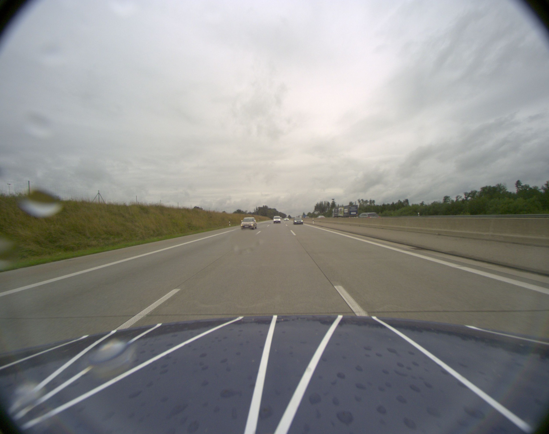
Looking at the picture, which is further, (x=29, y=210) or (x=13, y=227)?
(x=29, y=210)

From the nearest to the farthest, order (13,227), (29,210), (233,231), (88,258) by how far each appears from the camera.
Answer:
(88,258)
(13,227)
(29,210)
(233,231)

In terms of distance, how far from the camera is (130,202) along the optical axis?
2294 cm

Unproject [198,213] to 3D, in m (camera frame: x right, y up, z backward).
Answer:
(-15.08, 1.01, -37.87)

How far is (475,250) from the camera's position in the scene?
7310mm

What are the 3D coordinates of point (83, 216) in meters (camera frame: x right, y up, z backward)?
(-15.12, 0.24, -15.17)

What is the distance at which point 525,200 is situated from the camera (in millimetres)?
40284

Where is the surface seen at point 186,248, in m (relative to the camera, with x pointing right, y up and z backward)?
(-5.03, -1.69, -10.94)

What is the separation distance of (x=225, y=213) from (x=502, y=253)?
2232 inches

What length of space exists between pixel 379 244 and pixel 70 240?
18.9 m

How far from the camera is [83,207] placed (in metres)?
16.3

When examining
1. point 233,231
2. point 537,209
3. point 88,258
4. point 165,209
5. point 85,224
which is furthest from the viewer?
point 537,209

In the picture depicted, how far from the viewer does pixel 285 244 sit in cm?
1161

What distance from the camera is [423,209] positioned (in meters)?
63.5

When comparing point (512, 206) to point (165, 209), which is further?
point (512, 206)

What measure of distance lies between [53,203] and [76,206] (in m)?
1.84

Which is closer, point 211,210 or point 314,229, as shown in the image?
point 314,229

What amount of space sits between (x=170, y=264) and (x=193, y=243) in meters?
6.56

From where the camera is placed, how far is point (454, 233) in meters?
9.26

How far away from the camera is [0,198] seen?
11887 millimetres

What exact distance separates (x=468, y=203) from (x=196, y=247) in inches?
2846

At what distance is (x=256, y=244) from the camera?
12013 mm

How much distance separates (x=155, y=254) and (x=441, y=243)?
13792 mm
